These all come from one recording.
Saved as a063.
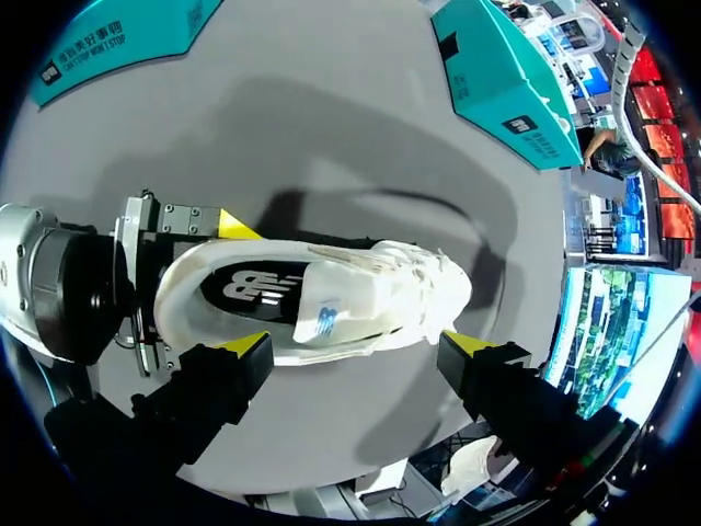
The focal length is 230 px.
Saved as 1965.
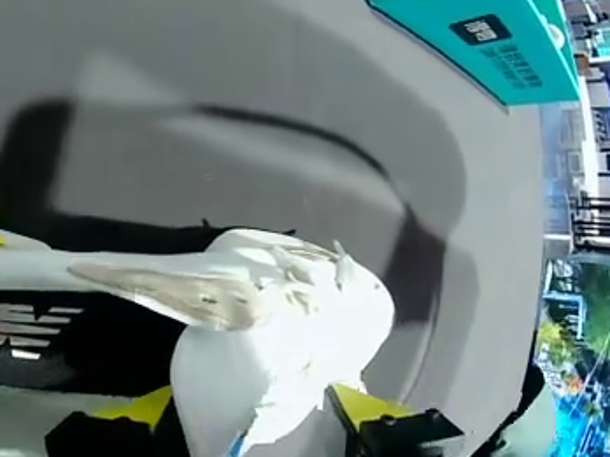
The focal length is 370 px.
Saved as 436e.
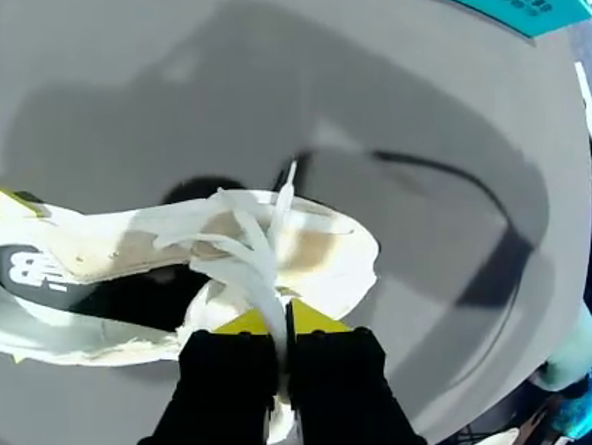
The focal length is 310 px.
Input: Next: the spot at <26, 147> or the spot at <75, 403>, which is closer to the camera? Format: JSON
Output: {"answer": "spot at <26, 147>"}
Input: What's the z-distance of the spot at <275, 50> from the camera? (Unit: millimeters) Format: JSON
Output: {"answer_mm": 215}
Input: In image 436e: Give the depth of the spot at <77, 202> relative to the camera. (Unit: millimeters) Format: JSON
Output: {"answer_mm": 182}
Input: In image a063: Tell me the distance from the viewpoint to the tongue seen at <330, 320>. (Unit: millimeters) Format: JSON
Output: {"answer_mm": 140}
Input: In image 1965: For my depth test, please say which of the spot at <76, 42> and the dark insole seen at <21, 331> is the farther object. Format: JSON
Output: {"answer": "spot at <76, 42>"}
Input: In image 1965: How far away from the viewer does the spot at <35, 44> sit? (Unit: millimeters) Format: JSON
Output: {"answer_mm": 140}
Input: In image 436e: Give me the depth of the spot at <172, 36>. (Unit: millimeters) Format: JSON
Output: {"answer_mm": 190}
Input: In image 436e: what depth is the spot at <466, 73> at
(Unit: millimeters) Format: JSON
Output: {"answer_mm": 279}
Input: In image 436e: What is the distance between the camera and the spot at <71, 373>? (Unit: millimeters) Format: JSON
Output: {"answer_mm": 187}
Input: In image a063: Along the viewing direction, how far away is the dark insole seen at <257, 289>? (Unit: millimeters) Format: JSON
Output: {"answer_mm": 162}
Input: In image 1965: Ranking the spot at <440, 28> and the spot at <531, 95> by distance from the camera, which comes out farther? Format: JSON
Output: {"answer": "spot at <531, 95>"}
